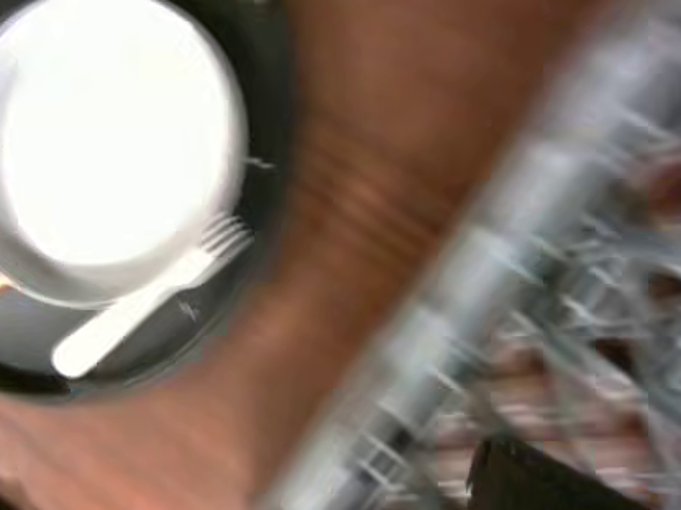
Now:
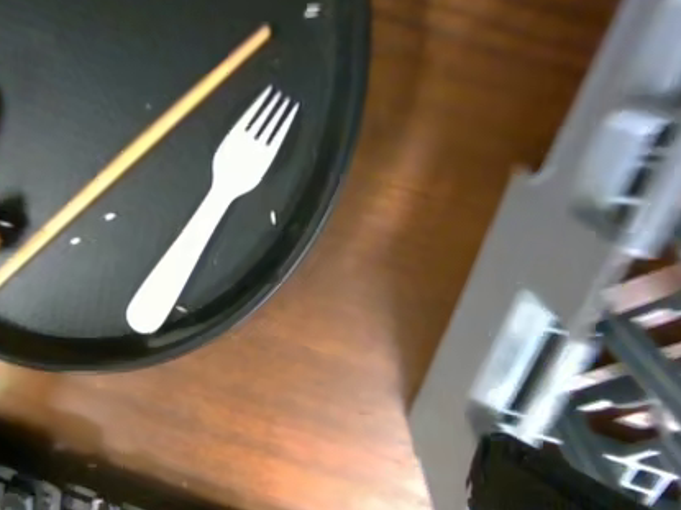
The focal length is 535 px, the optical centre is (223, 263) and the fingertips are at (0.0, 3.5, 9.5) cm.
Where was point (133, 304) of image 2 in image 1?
[57, 348]
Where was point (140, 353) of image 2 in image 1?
[47, 391]
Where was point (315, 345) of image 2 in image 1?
[191, 433]
